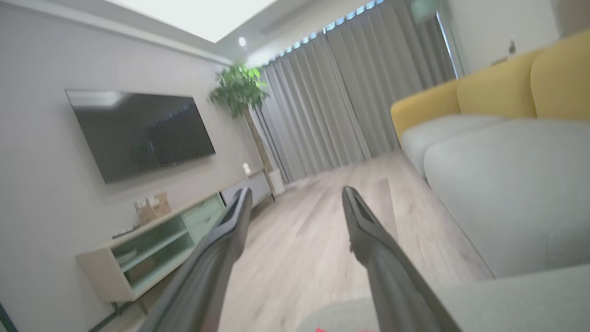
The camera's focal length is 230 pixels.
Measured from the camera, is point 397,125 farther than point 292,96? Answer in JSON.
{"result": false}
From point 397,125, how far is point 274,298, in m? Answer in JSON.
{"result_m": 2.28}
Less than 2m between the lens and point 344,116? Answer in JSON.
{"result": false}
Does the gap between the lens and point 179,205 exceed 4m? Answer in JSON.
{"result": false}
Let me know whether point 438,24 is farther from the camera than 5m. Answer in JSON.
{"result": false}
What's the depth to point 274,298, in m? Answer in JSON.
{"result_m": 1.09}
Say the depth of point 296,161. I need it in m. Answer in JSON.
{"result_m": 3.92}
